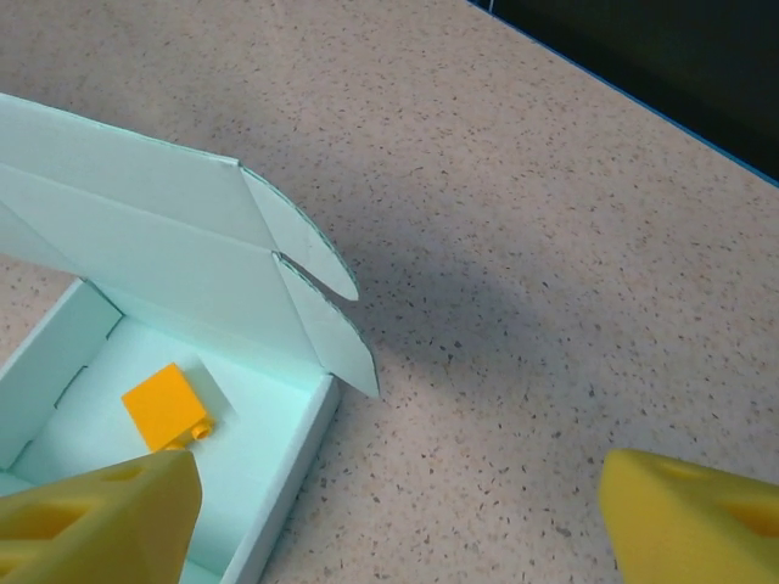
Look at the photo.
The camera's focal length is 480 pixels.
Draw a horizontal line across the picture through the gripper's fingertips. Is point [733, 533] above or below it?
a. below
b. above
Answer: a.
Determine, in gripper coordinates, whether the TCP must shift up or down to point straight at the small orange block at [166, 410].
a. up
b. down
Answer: b.
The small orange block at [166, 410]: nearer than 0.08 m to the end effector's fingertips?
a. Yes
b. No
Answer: b.
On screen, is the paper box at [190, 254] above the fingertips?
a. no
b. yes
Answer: b.
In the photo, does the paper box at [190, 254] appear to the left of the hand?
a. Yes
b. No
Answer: a.
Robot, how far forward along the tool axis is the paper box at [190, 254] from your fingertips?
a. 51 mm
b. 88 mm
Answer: b.
